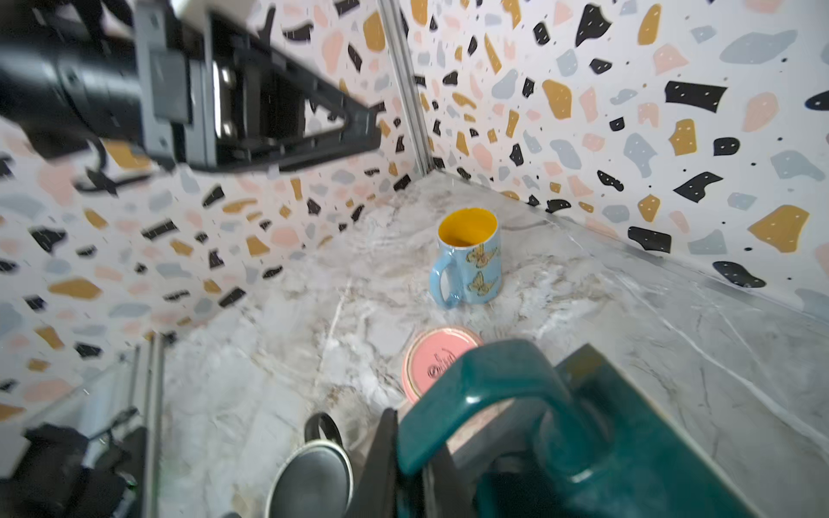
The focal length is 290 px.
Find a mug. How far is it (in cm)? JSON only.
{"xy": [467, 231], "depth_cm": 45.2}
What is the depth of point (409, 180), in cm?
82.3
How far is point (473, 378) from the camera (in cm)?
6.2
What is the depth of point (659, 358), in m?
0.334
